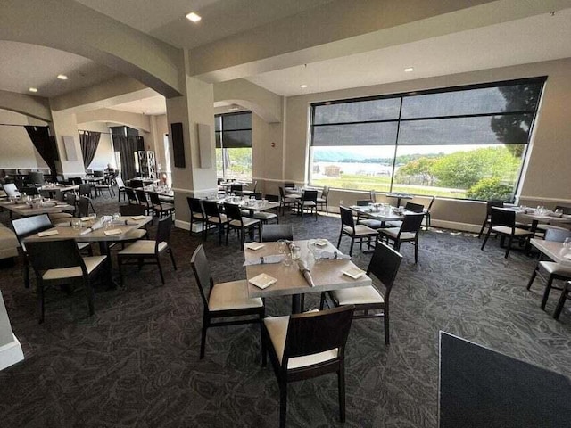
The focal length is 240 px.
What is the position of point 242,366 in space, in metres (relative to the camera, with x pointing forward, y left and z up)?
(1.99, 0.36, -1.26)

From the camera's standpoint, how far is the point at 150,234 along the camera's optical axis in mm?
5188

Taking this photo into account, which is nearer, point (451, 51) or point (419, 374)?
point (419, 374)

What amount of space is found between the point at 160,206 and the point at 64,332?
12.9 feet

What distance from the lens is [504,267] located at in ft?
12.8

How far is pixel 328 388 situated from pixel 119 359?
176cm

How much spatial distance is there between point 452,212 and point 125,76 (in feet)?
29.7

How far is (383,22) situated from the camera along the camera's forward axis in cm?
285

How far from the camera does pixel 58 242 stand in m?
2.33

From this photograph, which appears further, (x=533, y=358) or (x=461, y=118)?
(x=461, y=118)

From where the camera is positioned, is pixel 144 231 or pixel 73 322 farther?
pixel 144 231

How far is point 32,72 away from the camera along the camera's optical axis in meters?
5.81

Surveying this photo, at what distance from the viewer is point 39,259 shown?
7.69ft

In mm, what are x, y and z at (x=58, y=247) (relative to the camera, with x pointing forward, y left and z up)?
(2361, 2237, -330)

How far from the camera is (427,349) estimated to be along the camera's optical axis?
86.8 inches

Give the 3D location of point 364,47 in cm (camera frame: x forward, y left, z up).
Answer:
(334, -110, 232)

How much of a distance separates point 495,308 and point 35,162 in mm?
16668

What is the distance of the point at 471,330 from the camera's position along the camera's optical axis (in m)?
2.46

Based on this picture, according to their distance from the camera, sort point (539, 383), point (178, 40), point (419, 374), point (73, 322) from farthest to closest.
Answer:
1. point (178, 40)
2. point (73, 322)
3. point (419, 374)
4. point (539, 383)

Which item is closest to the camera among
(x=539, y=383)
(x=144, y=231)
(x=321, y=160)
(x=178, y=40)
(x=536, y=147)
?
(x=539, y=383)

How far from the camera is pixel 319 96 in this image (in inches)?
292

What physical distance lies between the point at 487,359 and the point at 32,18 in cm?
583

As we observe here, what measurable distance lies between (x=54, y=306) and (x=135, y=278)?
0.84 metres
